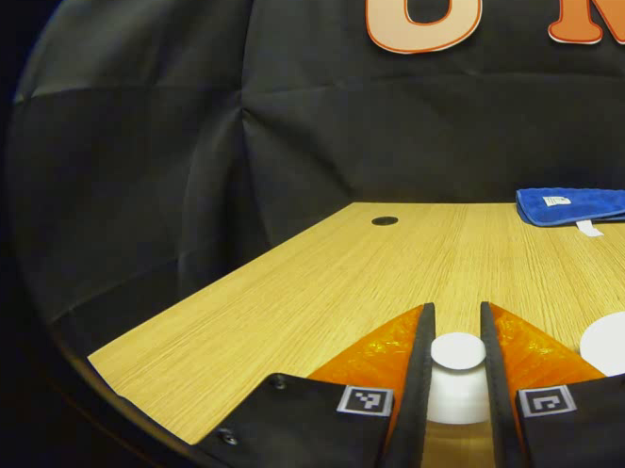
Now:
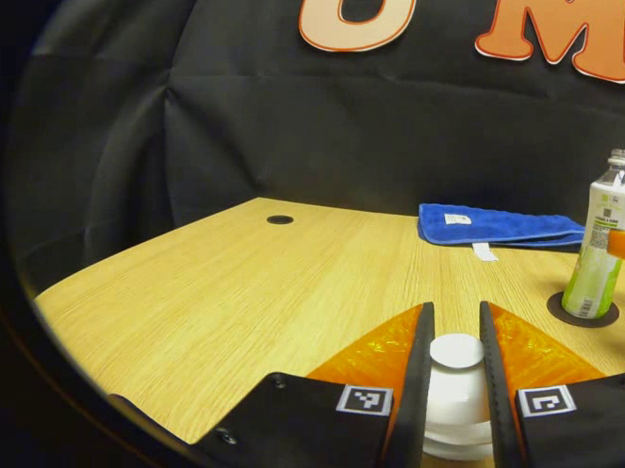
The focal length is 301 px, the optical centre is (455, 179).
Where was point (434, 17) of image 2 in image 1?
[501, 11]
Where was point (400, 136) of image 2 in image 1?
[492, 127]
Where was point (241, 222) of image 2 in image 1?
[348, 228]
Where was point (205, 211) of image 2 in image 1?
[298, 221]
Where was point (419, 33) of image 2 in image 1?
[491, 27]
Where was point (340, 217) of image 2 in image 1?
[444, 212]
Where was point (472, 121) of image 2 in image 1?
[559, 107]
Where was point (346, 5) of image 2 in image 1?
[411, 7]
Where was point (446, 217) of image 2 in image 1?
[545, 200]
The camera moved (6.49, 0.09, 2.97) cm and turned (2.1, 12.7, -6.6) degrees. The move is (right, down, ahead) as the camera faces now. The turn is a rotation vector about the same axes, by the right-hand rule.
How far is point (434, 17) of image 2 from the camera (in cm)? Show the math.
Same point in image 1: (501, 11)
Lens distortion: too large to triangulate
Depth by eye ≈ 55.0 cm
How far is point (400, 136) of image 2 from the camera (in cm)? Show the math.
Same point in image 1: (492, 127)
Lens distortion: too large to triangulate
Depth by eye ≈ 62.2 cm
